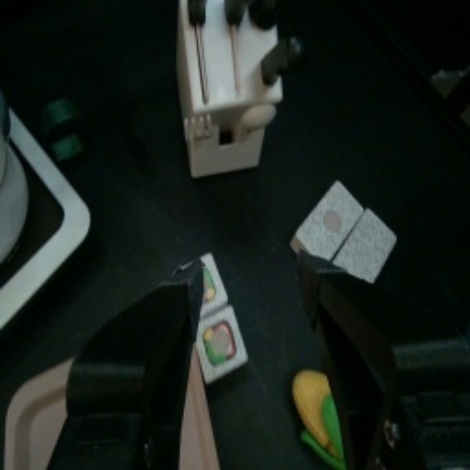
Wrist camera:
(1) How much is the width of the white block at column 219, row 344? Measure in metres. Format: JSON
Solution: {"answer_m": 0.036}
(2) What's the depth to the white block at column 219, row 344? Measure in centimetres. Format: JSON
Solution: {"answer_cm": 23.8}
